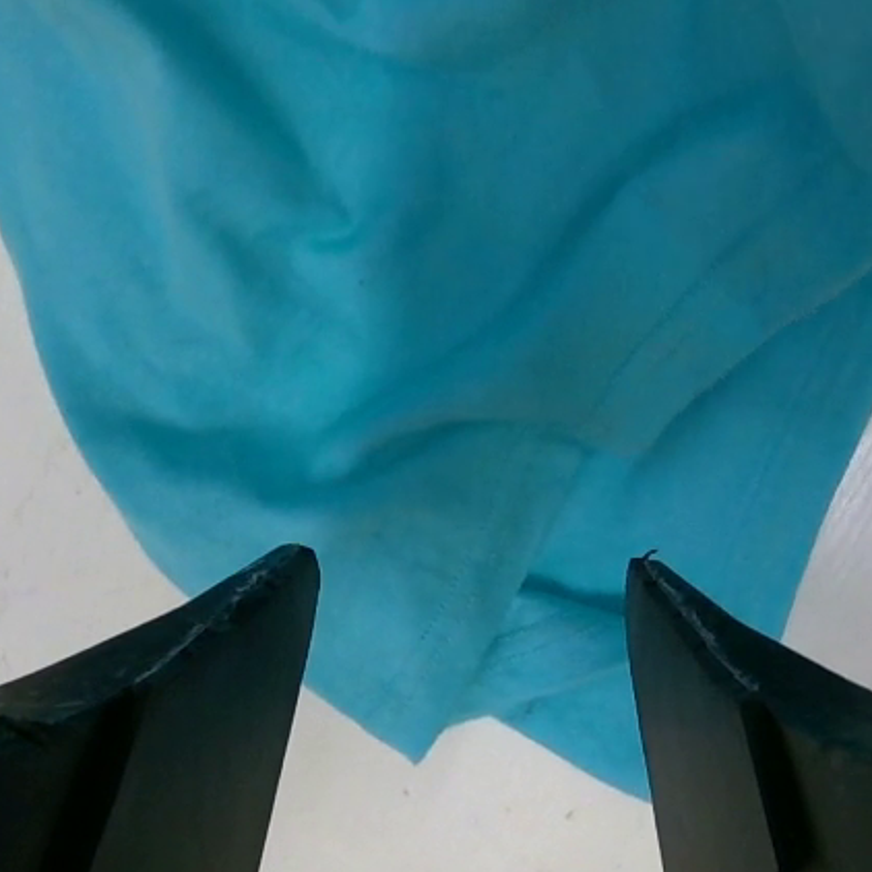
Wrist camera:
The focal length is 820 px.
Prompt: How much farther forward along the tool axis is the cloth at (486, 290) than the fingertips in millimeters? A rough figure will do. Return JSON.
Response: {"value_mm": 73}

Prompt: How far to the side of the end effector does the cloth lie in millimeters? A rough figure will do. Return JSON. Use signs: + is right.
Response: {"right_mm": 3}

